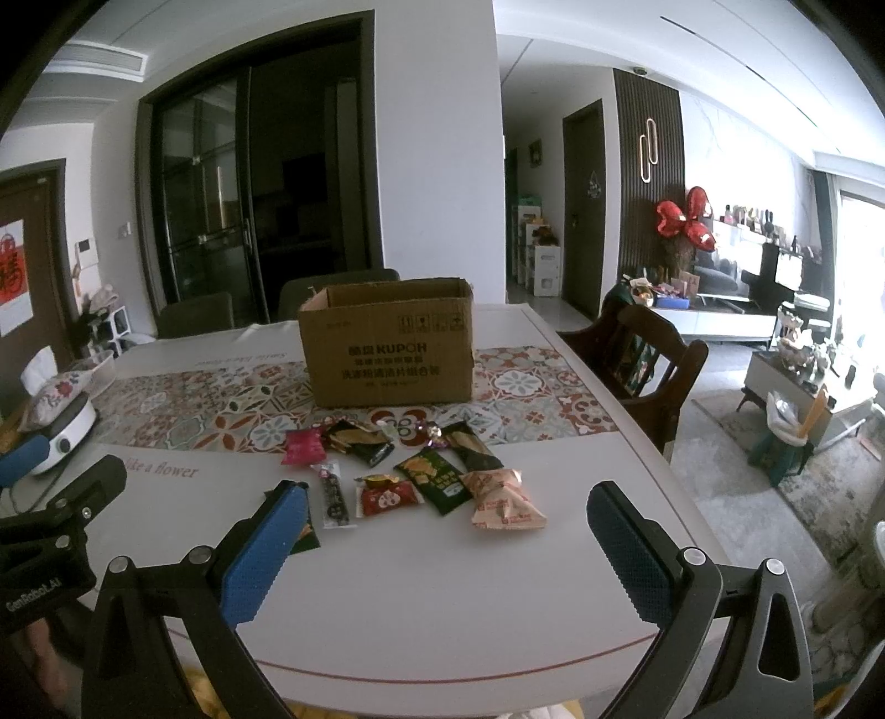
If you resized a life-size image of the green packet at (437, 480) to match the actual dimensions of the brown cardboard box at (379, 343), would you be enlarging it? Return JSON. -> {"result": "yes"}
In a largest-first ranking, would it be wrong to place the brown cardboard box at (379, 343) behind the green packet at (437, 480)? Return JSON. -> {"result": "yes"}
